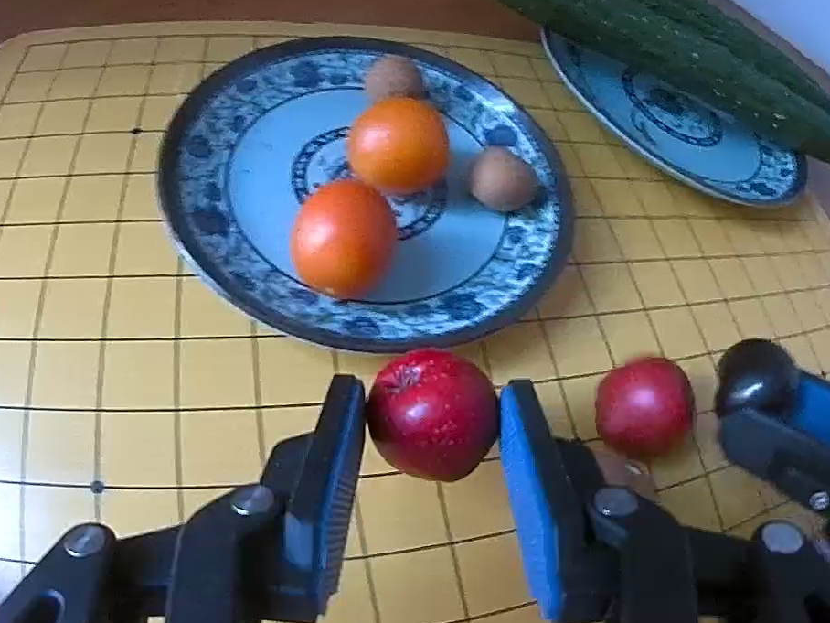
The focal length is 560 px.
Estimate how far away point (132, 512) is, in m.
0.12
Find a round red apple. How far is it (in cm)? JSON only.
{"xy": [434, 413], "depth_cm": 11.2}
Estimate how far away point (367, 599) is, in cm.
12.4
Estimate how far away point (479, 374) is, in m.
0.12
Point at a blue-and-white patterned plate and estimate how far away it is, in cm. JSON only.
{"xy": [357, 325], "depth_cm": 16.1}
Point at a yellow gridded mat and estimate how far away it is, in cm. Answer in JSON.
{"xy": [83, 357], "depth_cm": 14.1}
